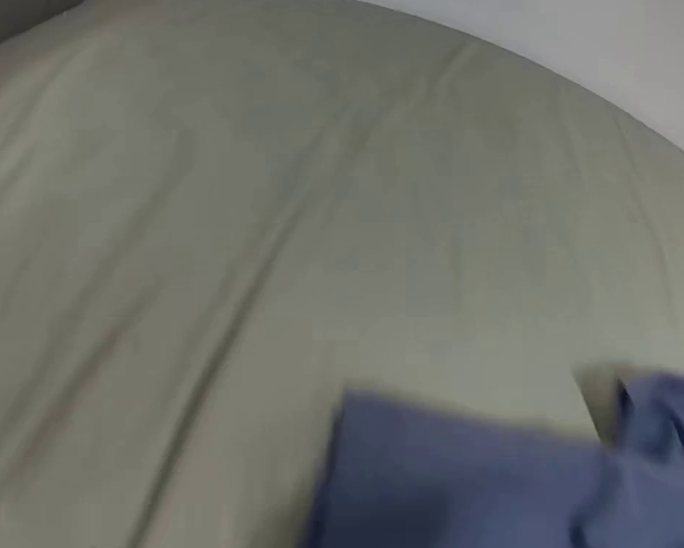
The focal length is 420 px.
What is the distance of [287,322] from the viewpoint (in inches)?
7.18

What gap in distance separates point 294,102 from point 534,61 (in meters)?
0.59

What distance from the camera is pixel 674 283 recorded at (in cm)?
29.5

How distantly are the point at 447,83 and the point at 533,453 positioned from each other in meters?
0.40

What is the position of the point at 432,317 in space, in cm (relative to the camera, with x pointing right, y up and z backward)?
(4.4, -2.0, -20.1)

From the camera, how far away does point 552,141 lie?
40.4 cm

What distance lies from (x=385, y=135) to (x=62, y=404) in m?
0.28

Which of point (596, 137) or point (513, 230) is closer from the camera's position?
point (513, 230)

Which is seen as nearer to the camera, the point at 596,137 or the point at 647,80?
the point at 596,137

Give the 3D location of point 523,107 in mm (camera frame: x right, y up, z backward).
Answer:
(214, 210, -455)

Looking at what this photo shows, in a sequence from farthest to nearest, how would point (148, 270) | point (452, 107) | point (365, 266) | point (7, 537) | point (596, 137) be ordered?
1. point (596, 137)
2. point (452, 107)
3. point (365, 266)
4. point (148, 270)
5. point (7, 537)

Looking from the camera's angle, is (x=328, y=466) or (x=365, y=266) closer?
(x=328, y=466)

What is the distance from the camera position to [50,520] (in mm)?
106

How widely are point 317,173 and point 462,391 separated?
159 millimetres

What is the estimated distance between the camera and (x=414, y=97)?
37.9 cm

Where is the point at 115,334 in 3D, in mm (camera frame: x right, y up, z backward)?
(-98, -22, -162)

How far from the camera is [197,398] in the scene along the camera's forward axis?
0.15 m

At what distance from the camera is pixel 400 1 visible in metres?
0.68

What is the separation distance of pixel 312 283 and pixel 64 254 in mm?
130

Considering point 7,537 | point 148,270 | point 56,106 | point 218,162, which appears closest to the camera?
point 7,537

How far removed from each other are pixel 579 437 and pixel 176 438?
0.18 m

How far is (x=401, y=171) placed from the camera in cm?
28.2

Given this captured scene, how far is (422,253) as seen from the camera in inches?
9.07
